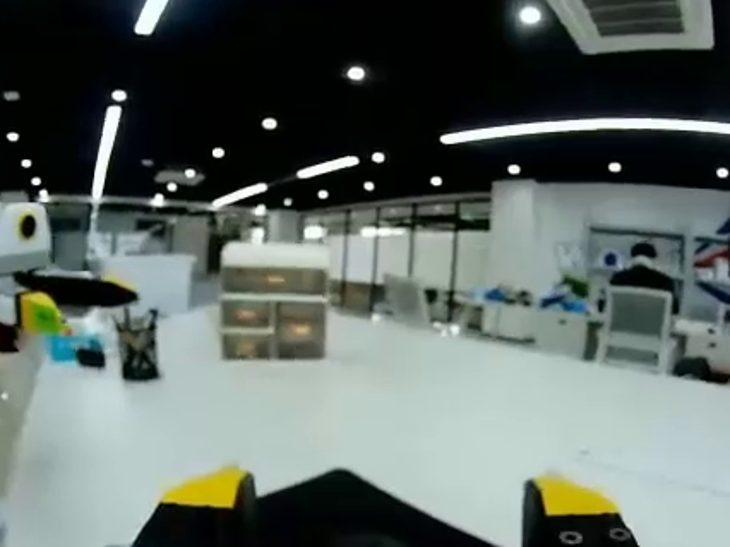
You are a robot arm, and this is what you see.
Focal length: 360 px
> is the spot at pixel column 478, row 220 nearer to camera compared to the spot at pixel column 422, row 498
No
> From where the camera is, is the spot at pixel column 197, row 438 the more distant one compared to the spot at pixel column 340, row 287?
No
> Looking at this photo, would you say the spot at pixel column 103, row 381 is nearer to the camera than the spot at pixel column 677, row 252?
Yes
> Find the distance between the spot at pixel column 574, row 330 and the camera. (Unit: cm) Say it as you would aloud.
Two hundred thirty centimetres
> What's the spatial distance between the spot at pixel column 422, row 498 and the spot at pixel column 677, row 252? (Unit: cm) Say it as you would aloud.
Four hundred ninety-four centimetres
> I want to know how far the spot at pixel column 574, row 330 is from the spot at pixel column 197, row 438. (Unit: cm) Say it as you would aloud.
Two hundred fifty-nine centimetres
